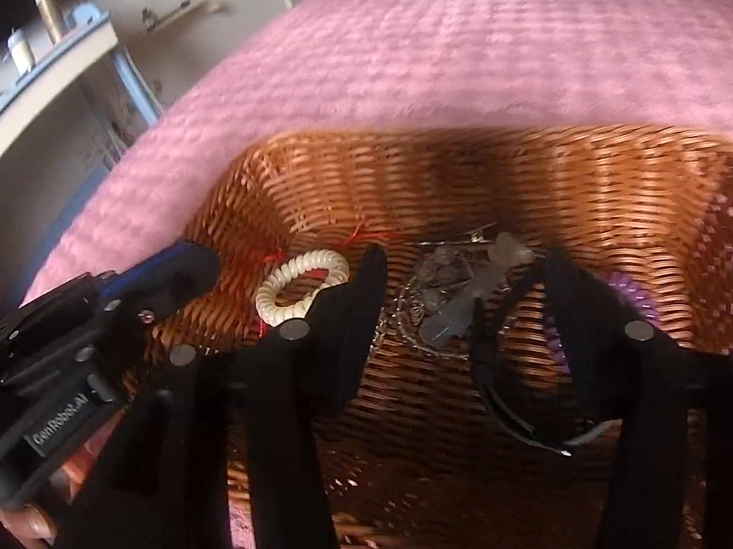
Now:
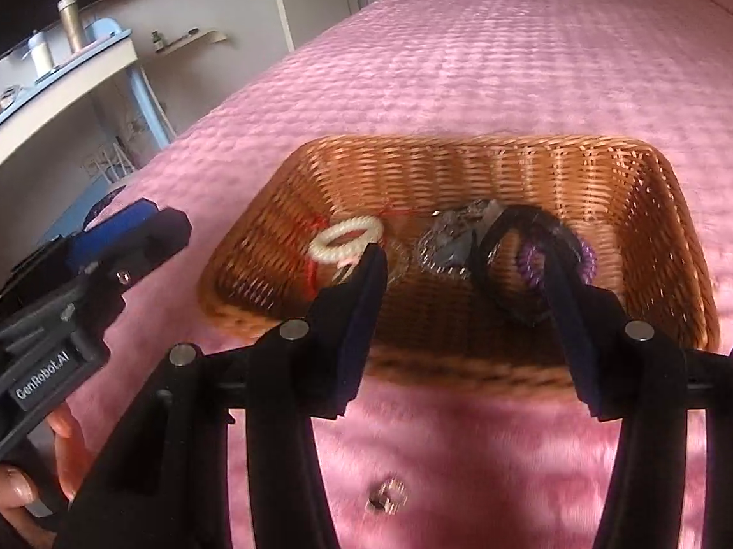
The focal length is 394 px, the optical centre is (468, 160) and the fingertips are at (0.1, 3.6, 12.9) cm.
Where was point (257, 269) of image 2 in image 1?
[193, 331]
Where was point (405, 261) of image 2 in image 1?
[380, 325]
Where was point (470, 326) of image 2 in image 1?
[473, 455]
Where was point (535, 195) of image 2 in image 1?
[568, 215]
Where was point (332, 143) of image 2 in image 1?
[285, 143]
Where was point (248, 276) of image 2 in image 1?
[182, 342]
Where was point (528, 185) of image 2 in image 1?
[559, 200]
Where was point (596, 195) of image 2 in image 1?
[654, 213]
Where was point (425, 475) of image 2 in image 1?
out of view
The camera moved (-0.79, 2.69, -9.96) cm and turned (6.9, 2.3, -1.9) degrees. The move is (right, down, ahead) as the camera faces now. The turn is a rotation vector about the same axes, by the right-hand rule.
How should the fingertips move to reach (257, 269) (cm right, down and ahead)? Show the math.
Match in image 1: (193, 331)
Lens distortion: too large to triangulate
Estimated depth ~ 23.5 cm
Right of the camera ~ -14.4 cm
Down from the camera ~ 7.5 cm
From the fingertips = (right, down, depth) - fingertips = (-14.4, 7.5, 23.5) - (0.1, 3.6, 12.9) = (-14.5, 3.9, 10.6) cm
Between the fingers? no
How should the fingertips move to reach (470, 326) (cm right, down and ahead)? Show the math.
Match in image 1: (473, 455)
Lens distortion: too large to triangulate
Estimated depth ~ 22.0 cm
Right of the camera ~ 0.1 cm
Down from the camera ~ 9.9 cm
From the fingertips = (right, down, depth) - fingertips = (0.1, 9.9, 22.0) - (0.1, 3.6, 12.9) = (0.0, 6.3, 9.1) cm
Between the fingers? no
